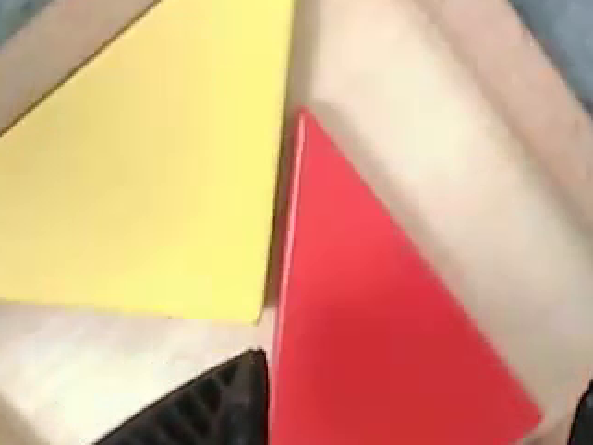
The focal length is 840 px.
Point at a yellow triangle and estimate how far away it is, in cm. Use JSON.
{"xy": [117, 191], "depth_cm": 13.8}
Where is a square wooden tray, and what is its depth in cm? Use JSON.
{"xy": [486, 43], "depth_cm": 14.2}
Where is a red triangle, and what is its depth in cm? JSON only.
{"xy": [375, 377], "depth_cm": 15.3}
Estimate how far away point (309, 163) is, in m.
0.142
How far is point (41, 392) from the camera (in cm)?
15.4
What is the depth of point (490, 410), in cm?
15.4
